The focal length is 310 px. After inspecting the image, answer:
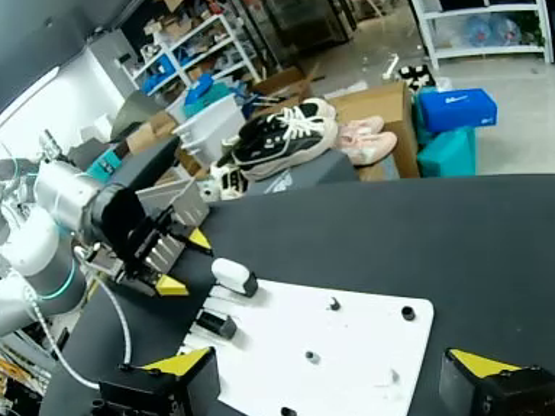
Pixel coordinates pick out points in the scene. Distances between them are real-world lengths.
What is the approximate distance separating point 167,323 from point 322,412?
0.304m

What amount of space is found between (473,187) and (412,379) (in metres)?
0.248

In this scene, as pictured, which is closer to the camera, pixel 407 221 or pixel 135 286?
pixel 407 221

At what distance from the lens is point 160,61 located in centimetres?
402.1

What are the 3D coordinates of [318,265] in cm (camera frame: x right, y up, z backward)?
(4.9, -7.1, -36.5)

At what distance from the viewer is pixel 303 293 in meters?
0.335

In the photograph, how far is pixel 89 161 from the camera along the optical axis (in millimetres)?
3873

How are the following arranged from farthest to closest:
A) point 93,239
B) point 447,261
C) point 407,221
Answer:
point 93,239 → point 407,221 → point 447,261

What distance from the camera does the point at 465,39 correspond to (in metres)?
2.209

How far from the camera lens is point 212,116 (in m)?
1.866

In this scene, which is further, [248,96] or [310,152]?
[248,96]

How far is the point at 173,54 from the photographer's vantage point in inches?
150.46

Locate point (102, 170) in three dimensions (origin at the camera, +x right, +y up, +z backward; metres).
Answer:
(-1.282, 0.299, -1.955)

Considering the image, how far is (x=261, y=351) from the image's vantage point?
305mm

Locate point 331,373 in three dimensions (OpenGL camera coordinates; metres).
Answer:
(0.045, -0.151, -0.247)

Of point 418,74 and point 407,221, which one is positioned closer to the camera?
point 407,221

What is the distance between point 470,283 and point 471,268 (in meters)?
0.018

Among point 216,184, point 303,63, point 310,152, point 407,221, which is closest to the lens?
point 407,221

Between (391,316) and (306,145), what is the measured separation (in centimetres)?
60.6

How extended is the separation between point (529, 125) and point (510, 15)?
144.6 cm

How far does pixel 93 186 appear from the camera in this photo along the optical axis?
1.265 ft

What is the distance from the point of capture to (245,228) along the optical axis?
1.681 feet

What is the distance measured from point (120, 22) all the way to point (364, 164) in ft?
18.200
